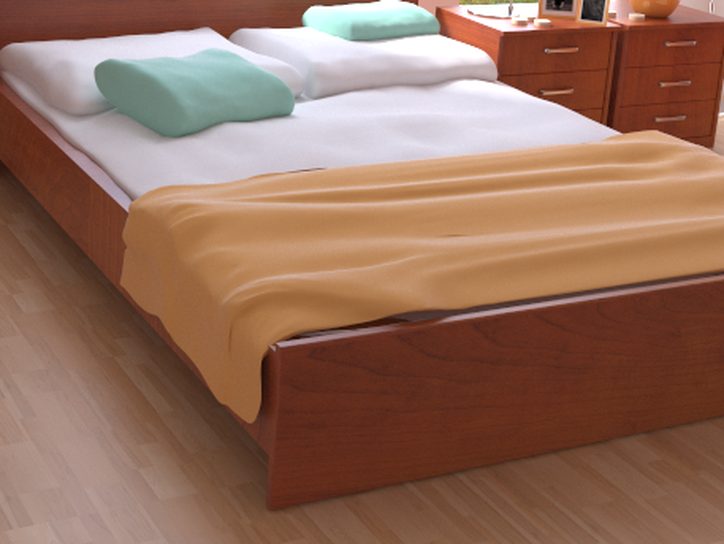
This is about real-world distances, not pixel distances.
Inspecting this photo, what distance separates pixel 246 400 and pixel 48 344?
699 millimetres

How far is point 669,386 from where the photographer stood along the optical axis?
8.92ft

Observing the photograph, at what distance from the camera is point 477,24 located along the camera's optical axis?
4.21 m

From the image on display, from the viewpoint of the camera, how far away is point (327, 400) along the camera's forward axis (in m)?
2.33

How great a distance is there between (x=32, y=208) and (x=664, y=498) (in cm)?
187

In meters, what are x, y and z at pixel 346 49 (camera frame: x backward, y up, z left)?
(-3.84, 0.61, 0.04)

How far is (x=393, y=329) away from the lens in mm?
2355

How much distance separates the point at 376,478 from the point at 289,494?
0.17 metres

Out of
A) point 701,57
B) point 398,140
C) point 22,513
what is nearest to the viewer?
point 22,513

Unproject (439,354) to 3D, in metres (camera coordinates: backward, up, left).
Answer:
(-2.42, -0.14, -0.13)

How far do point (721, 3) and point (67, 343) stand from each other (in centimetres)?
335

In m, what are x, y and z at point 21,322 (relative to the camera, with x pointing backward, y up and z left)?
(-2.97, -0.11, 0.72)

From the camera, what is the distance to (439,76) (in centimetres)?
389

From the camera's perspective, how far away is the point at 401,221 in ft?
9.05

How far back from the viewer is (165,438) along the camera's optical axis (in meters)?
2.56

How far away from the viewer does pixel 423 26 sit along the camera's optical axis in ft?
13.4

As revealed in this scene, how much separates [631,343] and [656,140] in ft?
3.09

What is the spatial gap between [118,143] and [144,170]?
207 millimetres

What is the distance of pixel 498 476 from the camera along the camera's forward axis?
2532 mm

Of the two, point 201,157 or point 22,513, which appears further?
point 201,157

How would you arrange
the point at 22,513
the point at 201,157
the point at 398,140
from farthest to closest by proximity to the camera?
the point at 398,140 → the point at 201,157 → the point at 22,513

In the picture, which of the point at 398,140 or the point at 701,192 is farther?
the point at 398,140

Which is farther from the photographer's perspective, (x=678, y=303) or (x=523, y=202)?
(x=523, y=202)
